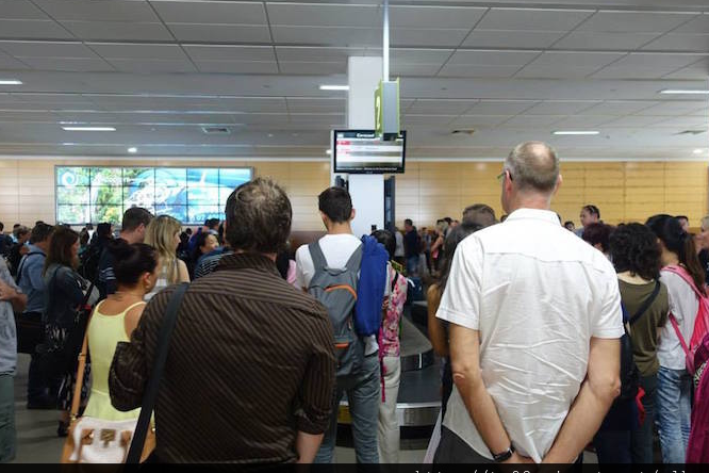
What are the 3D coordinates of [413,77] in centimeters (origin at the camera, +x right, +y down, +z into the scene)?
(88, -238, 799)

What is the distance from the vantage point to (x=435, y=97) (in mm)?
9394

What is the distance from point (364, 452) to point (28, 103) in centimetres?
977

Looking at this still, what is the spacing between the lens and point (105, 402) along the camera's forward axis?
7.95 ft

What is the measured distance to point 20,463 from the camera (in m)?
3.78

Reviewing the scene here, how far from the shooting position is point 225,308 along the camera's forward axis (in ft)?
4.56

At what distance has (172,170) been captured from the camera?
18.6 meters

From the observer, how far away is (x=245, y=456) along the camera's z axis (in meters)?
1.42

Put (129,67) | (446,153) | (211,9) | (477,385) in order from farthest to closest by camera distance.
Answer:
(446,153)
(129,67)
(211,9)
(477,385)

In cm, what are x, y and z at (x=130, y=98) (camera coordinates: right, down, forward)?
(-396, -244, 939)

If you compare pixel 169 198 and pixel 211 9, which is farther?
pixel 169 198

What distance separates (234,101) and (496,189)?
1263 cm

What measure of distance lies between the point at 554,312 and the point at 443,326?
526 mm

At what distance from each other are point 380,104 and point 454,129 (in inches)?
318

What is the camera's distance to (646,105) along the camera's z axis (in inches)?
401

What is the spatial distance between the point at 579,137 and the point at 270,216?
1485cm

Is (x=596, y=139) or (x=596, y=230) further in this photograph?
(x=596, y=139)

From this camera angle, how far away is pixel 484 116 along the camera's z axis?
11.4m

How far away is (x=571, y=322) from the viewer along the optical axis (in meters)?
1.65

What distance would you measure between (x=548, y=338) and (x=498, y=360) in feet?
0.55

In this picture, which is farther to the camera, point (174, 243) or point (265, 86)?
point (265, 86)

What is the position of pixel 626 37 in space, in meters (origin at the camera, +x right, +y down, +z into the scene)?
(3.10, -2.27, 6.13)

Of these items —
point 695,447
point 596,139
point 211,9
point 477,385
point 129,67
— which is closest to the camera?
point 477,385
